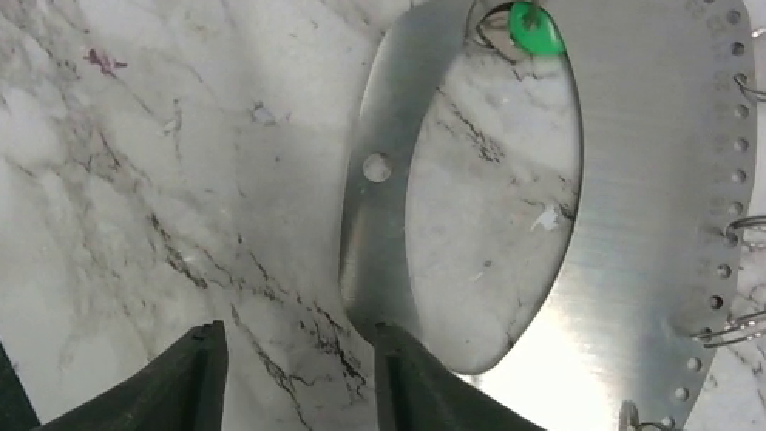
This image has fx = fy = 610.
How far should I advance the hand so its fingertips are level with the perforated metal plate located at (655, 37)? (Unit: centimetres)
~9.0 centimetres
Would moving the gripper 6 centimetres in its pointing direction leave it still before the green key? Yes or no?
Yes
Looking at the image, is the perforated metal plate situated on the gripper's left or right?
Right
